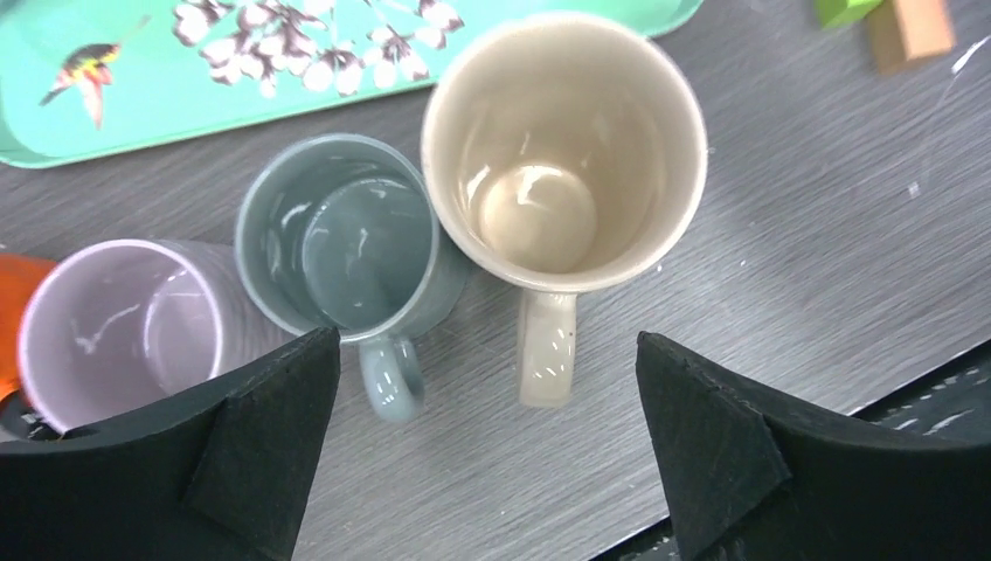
Operator: please estimate depth for the orange mug at [26, 269]
[centimeters] Return JSON.
Robot: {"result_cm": 25.2}
Operator: how far in front of the tool tip is the lilac mug at [143, 324], along the approach
[centimeters] Return JSON.
Robot: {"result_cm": 8.9}
Operator: The gripper needs to line up with the lilac mug at [143, 324]; what side-to-side move does that take in centimeters? Return JSON. Positive means right.
Robot: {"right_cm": -20.6}
Operator: The gripper must shift which way to line up with the orange mug at [26, 269], left or right? Return JSON.
Robot: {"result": "left"}
